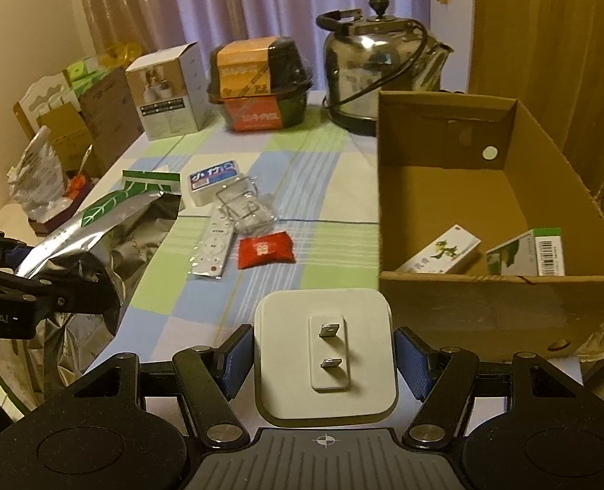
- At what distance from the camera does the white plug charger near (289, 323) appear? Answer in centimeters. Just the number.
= 12.4
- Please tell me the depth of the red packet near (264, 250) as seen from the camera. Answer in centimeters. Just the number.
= 41.6
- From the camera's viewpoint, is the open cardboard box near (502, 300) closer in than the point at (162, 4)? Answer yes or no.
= Yes.
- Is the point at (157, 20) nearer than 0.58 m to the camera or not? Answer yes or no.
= No.
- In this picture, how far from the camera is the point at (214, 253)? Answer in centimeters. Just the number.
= 43.1
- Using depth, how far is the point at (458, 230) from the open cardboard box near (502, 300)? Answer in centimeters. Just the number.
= 17.6
